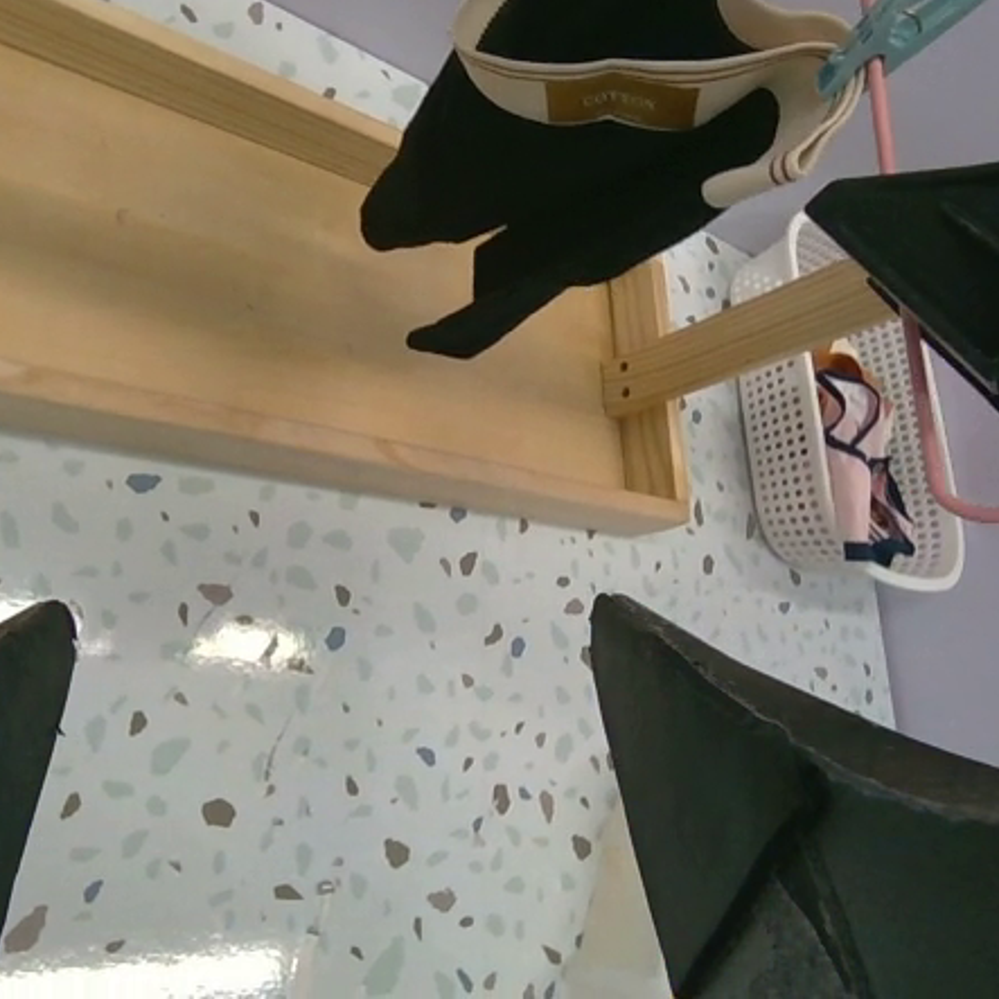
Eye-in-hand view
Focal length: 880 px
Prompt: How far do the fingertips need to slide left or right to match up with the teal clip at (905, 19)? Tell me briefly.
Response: Should be 176 millimeters to the right.

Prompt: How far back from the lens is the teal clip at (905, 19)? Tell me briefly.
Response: About 276 millimeters from the camera.

